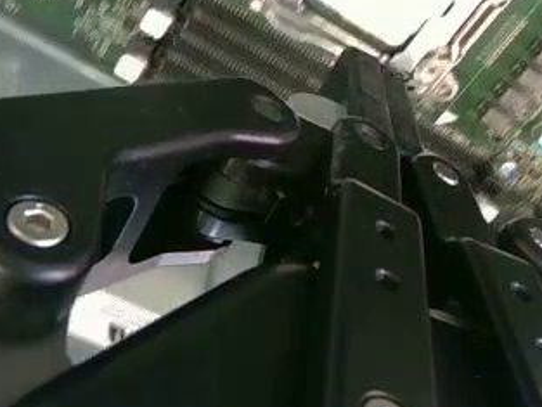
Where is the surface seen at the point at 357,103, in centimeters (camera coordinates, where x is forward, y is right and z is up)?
(13.3, 1.7, 2.0)

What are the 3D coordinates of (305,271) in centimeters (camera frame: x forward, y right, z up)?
(8.9, 0.5, -0.8)

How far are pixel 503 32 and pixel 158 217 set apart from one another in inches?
7.21

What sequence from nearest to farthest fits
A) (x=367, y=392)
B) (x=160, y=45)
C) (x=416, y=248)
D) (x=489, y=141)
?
1. (x=367, y=392)
2. (x=416, y=248)
3. (x=160, y=45)
4. (x=489, y=141)

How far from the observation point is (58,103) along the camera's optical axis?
90mm

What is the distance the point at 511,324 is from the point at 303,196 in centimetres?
4.2

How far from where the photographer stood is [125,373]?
0.067m

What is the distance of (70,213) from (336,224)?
3.3 centimetres

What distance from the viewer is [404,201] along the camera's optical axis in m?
0.120

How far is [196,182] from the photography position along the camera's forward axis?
0.108 m

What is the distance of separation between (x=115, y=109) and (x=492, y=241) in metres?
0.062

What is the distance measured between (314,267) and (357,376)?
2.3cm

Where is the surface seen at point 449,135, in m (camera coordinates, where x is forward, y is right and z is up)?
(0.274, 0.073, 0.027)

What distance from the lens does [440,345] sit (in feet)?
0.288

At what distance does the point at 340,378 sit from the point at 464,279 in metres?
0.036

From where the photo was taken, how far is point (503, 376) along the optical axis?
8.1 centimetres

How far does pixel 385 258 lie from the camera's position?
8.7cm

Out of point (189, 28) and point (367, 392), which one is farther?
point (189, 28)

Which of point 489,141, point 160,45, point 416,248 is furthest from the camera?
point 489,141

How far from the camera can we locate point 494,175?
0.275 m

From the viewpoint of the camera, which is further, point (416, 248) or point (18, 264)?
point (416, 248)

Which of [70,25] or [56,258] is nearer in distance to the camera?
[56,258]

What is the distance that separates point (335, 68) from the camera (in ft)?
0.500
